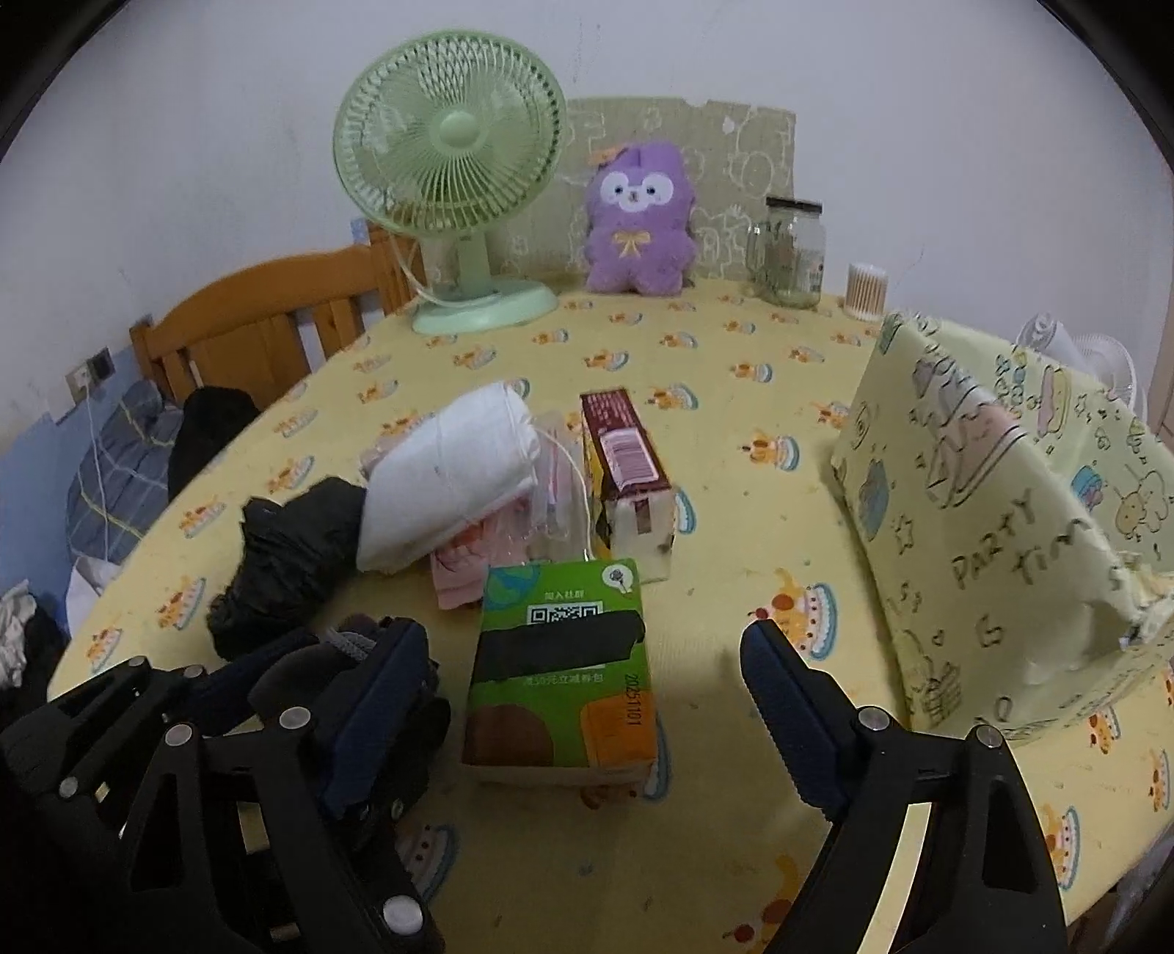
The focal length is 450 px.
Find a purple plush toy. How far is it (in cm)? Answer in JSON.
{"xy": [642, 249], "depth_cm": 47.1}
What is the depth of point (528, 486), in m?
0.17
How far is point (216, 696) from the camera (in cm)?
8.9
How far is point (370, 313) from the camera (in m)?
0.67
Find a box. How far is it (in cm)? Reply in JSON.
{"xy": [560, 693], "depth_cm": 11.6}
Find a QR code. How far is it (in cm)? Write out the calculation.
Pixel: (548, 610)
Opposite edges: (528, 614), (602, 609)
Apparent size = √((602 - 528)² + (614 - 609)²) = 74 px
Actual size ≈ 2.3 cm
Depth = focal length · actual size / apparent size = 450 · 2.3 / 74 = 14.0 cm
